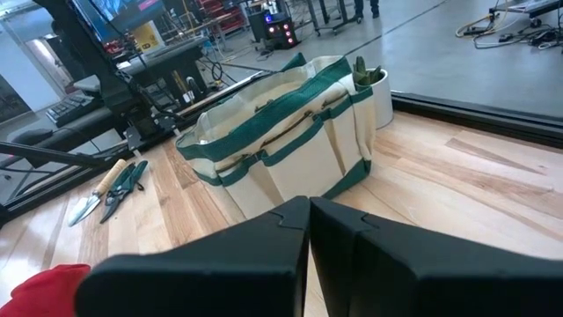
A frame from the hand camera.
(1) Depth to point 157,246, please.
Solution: 38.6 cm from the camera.
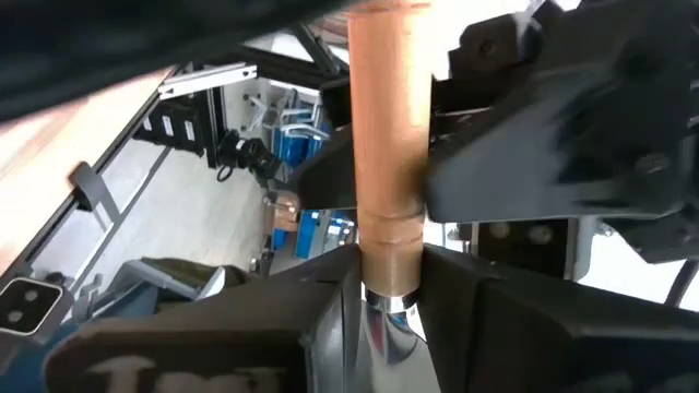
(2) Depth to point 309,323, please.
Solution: 4.6 cm from the camera.
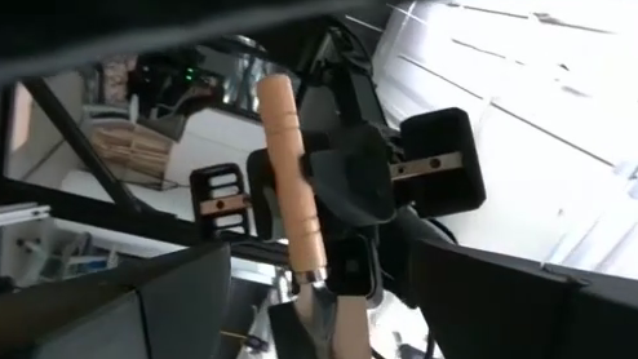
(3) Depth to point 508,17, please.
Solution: 327.6 cm from the camera.
